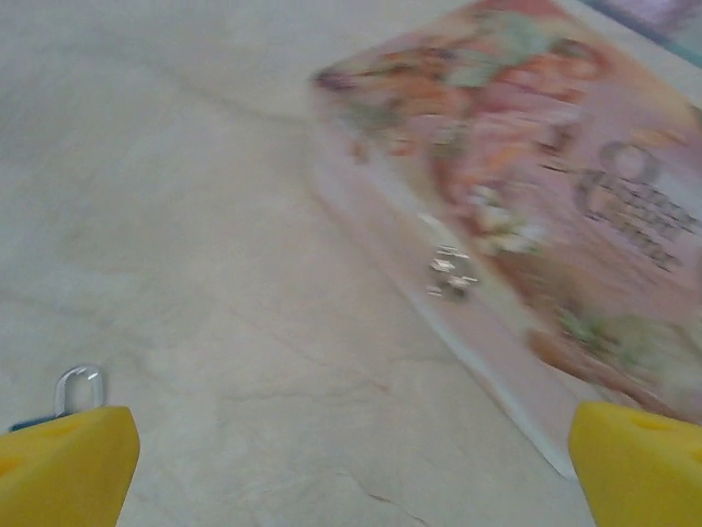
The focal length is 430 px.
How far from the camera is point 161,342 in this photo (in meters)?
0.239

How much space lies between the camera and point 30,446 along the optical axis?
0.242ft

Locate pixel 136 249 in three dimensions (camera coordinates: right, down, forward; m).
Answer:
(-0.128, -0.009, 0.262)

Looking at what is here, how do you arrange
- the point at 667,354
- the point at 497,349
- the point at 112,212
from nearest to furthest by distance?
the point at 667,354
the point at 497,349
the point at 112,212

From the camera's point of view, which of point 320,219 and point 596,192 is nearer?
point 596,192

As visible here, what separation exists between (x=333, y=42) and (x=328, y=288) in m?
0.225

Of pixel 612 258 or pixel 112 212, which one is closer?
pixel 612 258

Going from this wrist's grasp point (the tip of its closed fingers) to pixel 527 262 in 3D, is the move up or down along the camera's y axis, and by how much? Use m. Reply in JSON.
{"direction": "up", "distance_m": 0.036}

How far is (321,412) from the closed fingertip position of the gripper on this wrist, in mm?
146

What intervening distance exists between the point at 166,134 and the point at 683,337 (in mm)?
319

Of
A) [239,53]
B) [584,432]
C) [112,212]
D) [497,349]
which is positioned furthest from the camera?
[239,53]

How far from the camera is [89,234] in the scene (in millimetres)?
263

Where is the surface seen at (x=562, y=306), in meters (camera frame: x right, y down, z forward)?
(0.089, 0.017, 0.177)

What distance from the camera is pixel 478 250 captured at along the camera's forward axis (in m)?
0.185

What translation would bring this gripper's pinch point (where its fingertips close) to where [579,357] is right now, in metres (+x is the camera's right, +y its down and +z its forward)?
(0.090, 0.001, 0.075)

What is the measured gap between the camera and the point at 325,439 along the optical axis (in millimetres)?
225

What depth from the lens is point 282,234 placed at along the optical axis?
276mm

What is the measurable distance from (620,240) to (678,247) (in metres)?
0.028

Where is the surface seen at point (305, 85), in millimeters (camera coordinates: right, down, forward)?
(-32, -141, 336)

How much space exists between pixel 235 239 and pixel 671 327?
22.9 cm

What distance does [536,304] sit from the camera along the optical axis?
0.176m

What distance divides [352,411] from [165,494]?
0.329 feet

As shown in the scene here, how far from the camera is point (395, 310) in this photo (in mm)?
261

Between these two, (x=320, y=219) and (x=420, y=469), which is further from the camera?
(x=320, y=219)

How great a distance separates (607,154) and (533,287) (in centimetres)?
9.4

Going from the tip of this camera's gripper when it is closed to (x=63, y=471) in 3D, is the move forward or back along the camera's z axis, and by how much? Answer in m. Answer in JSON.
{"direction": "back", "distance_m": 0.021}

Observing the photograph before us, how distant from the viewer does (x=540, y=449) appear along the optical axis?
9.12 inches
